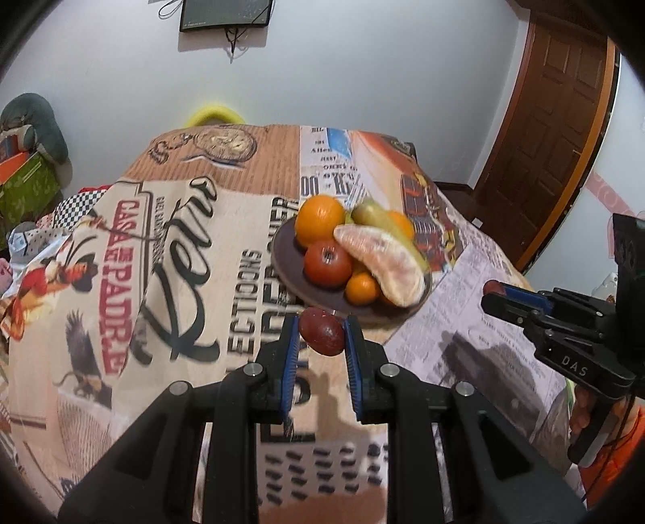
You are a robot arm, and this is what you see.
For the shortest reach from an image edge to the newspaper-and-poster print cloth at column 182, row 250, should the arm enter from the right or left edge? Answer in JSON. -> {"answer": "left"}
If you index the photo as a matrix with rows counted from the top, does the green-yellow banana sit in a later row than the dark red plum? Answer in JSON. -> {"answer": "no"}
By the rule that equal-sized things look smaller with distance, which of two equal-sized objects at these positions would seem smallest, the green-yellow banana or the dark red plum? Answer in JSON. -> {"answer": "the green-yellow banana"}
